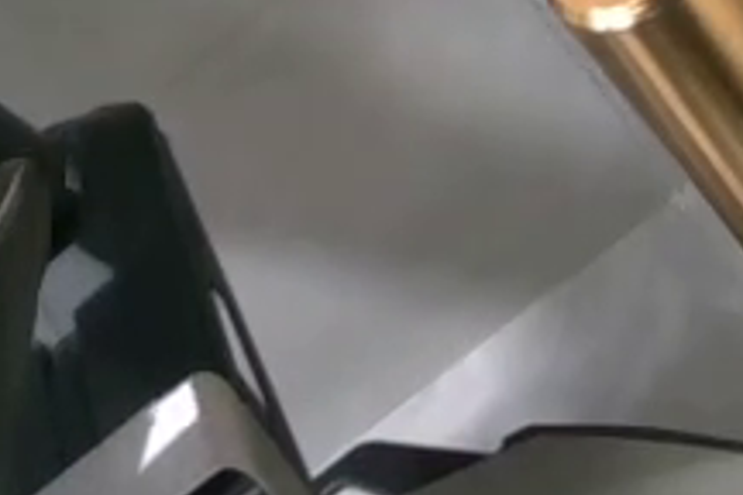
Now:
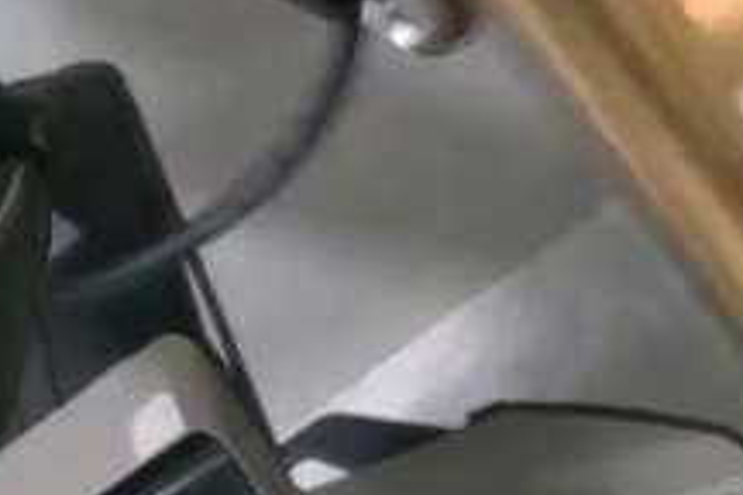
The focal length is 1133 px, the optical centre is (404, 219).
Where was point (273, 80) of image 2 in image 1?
[315, 102]
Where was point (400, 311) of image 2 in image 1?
[437, 337]
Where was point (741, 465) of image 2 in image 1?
out of view
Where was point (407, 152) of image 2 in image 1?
[446, 175]
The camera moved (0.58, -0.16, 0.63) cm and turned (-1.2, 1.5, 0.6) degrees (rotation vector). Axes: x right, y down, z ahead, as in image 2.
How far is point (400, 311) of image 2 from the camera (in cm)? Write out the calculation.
Match in image 1: (437, 337)
Lens distortion: small
With the camera's turn undone = (437, 337) rotated by (1.2, -1.5, -0.6) degrees = (408, 313)
Disparity in x = 408 - 400 = 8 px, too small to triangulate
Depth by eye ≈ 95.6 cm
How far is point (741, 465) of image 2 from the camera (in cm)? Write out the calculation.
Match in image 1: out of view, so can't triangulate
Depth by eye ≈ 52.6 cm
